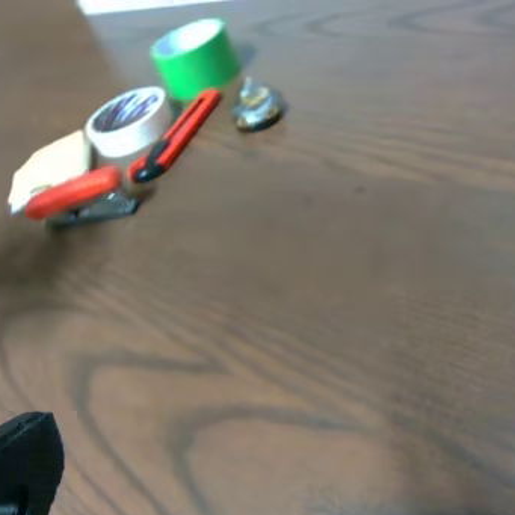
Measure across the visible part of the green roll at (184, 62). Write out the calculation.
Real span: about 8.3 cm
Endpoints: (160, 73), (230, 44)
Apparent span = sqrt((230 - 160)^2 + (73 - 44)^2) = 76 px
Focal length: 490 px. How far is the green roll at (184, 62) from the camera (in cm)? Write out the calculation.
Distance from the camera = focal length * real span / apparent span = 490 * 8.3 / 76 = 53.5 cm
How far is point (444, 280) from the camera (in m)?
0.277
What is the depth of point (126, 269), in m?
0.373
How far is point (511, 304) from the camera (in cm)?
25.3
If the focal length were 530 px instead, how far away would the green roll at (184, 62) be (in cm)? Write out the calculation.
Distance from the camera = focal length * real span / apparent span = 530 * 8.3 / 76 = 57.9 cm
